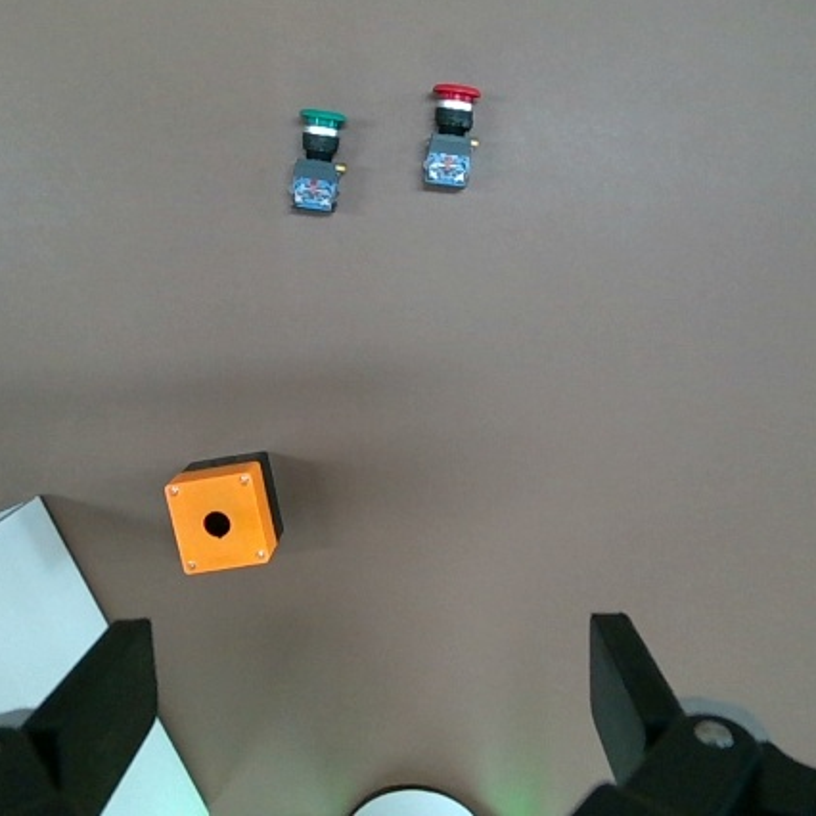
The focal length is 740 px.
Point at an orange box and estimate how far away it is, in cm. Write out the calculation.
Position in the image: (223, 498)
Endpoints: (213, 460), (236, 565)
Size in the image = √((236 - 213)² + (565 - 460)²) = 107 px
Real size ≈ 8.9 cm
Depth = focal length × real size / size in the image = 740 × 8.9 / 107 = 61.6 cm
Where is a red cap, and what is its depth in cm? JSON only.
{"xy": [458, 92], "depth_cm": 58.1}
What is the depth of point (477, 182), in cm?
61.6
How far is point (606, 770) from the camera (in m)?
0.702
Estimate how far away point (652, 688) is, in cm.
11.8
